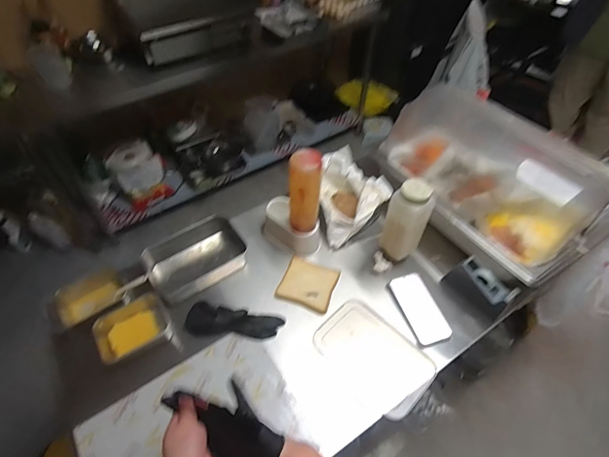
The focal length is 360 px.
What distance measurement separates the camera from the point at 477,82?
1.920 meters

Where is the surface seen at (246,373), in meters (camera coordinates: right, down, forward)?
(-0.119, 0.296, 0.730)

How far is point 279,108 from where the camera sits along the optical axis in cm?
255.5

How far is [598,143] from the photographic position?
2.078 m

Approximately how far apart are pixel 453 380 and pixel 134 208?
6.647ft

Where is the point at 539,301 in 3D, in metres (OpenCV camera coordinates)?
(0.794, 0.246, 1.246)

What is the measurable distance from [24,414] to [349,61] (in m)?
2.795

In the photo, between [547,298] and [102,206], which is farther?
[102,206]

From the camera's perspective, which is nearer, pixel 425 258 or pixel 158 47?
pixel 425 258

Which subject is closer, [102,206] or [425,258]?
[425,258]

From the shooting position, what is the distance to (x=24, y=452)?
139.0 cm

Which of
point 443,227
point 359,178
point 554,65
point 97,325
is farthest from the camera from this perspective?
point 554,65

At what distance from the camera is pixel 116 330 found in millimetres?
774

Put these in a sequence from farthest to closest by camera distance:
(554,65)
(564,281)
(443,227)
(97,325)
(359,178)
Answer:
1. (554,65)
2. (564,281)
3. (359,178)
4. (443,227)
5. (97,325)

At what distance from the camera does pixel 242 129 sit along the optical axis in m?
2.366

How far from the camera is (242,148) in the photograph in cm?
236.1

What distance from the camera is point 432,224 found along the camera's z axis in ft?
2.974

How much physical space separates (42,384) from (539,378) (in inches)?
90.79

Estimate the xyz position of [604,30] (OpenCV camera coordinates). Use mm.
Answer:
(1444, -957, 1788)

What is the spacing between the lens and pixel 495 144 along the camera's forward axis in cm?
92.6

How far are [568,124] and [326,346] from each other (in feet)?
7.057

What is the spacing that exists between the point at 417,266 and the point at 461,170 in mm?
371

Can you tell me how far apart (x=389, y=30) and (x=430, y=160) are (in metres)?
1.703
